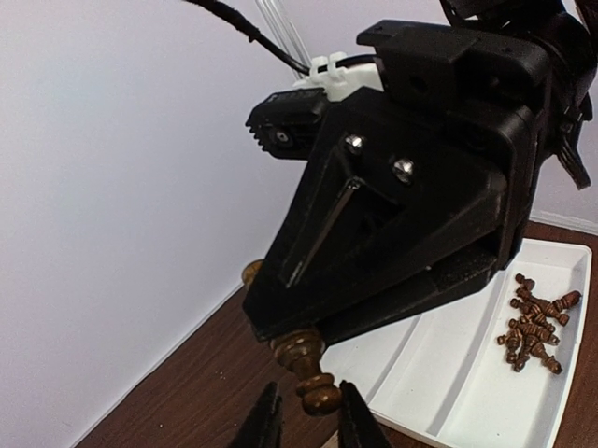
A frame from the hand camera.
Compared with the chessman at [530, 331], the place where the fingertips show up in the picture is lower.
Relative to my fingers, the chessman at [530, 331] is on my right.
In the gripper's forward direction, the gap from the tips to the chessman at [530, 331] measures 14.5 centimeters.
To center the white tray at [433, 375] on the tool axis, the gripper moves 13.8 centimeters right and 18.5 centimeters down.
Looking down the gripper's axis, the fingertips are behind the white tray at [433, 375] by 15.4 centimeters.
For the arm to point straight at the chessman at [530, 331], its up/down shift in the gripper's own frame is 12.4 centimeters down.
